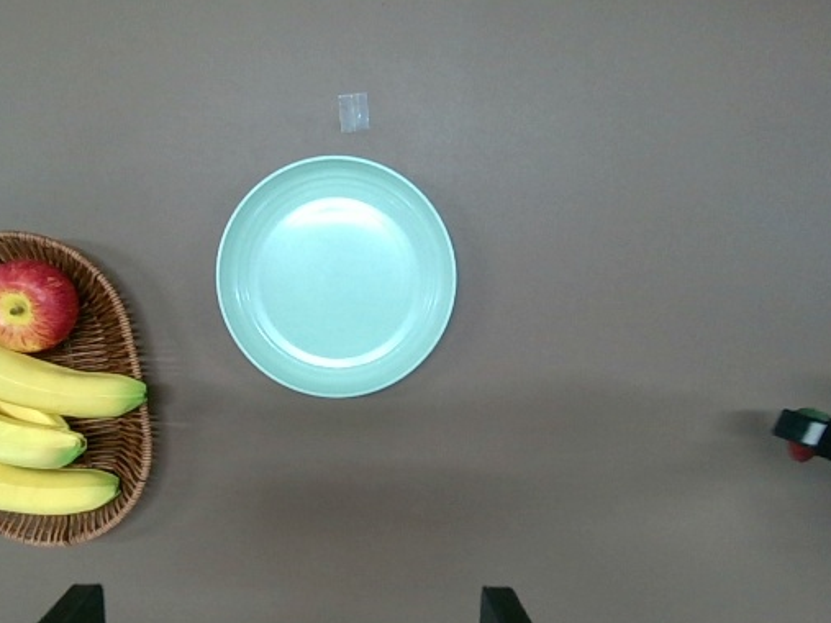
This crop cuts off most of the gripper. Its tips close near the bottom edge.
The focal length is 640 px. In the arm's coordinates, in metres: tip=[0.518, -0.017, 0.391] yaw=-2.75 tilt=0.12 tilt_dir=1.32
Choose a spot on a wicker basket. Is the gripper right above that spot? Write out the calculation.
Wicker basket: pixel (102, 345)
Going straight down, the gripper lands at: (356, 346)
Offset right in the picture ~ -0.224 m
Offset up in the picture ~ 0.004 m
Picture right, in the arm's axes = (cos(yaw), sin(yaw)) = (cos(-2.75), sin(-2.75)) = (-0.924, -0.382)
Picture up, in the arm's axes = (-sin(yaw), cos(yaw)) = (0.382, -0.924)
Move = offset right * picture right + offset up * picture up = -0.224 * (-0.924, -0.382) + 0.004 * (0.382, -0.924) = (0.209, 0.082) m
Goal = tip + move = (0.518, -0.017) + (0.209, 0.082) = (0.727, 0.065) m
Distance to move = sqrt(0.209**2 + 0.082**2) = 0.225 m
Lined up (within 0.02 m)? 0.225 >= 0.02, so no
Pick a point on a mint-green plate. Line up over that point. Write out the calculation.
Mint-green plate: pixel (335, 261)
Going straight down, the gripper lands at: (356, 346)
Offset right in the picture ~ -0.016 m
Offset up in the picture ~ 0.073 m
Picture right, in the arm's axes = (cos(yaw), sin(yaw)) = (cos(-2.75), sin(-2.75)) = (-0.924, -0.382)
Picture up, in the arm's axes = (-sin(yaw), cos(yaw)) = (0.382, -0.924)
Move = offset right * picture right + offset up * picture up = -0.016 * (-0.924, -0.382) + 0.073 * (0.382, -0.924) = (0.043, -0.061) m
Goal = tip + move = (0.518, -0.017) + (0.043, -0.061) = (0.561, -0.078) m
Distance to move = sqrt(0.043**2 + (-0.061)**2) = 0.075 m
Lined up already (within 0.02 m)? 0.075 >= 0.02, so no
